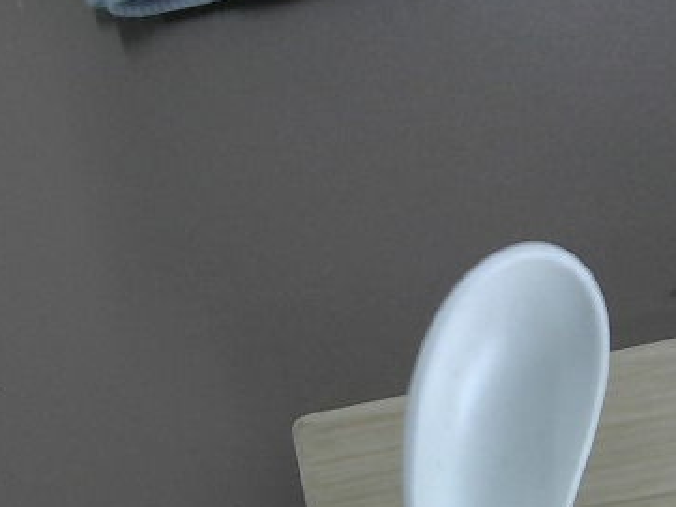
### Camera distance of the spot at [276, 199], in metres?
0.286 metres

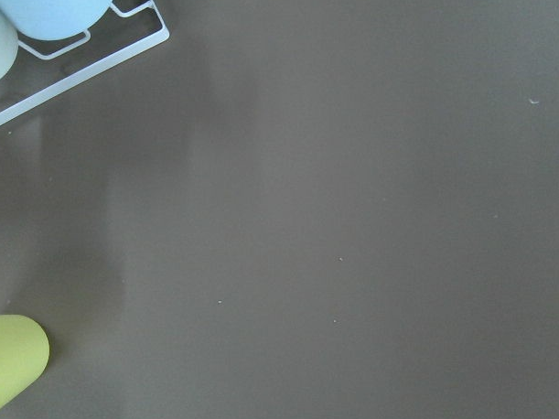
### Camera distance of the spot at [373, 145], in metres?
0.338 metres

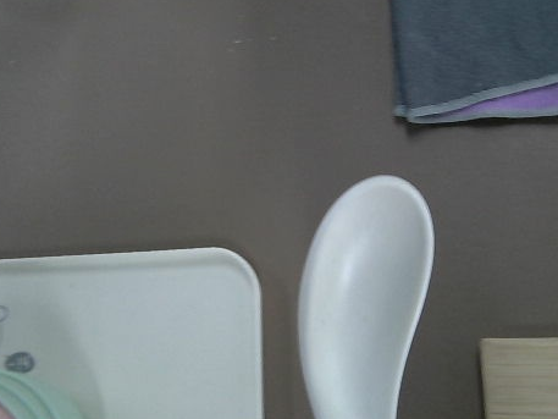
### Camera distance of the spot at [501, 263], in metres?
0.338 metres

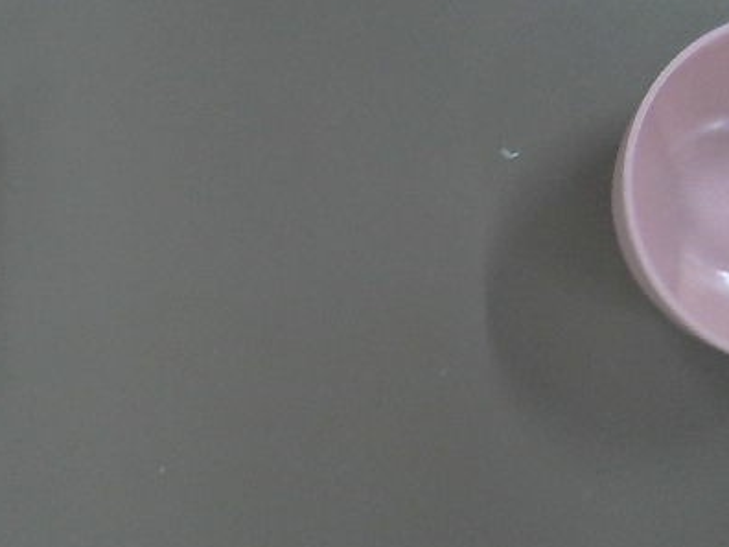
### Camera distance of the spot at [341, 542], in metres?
0.360 metres

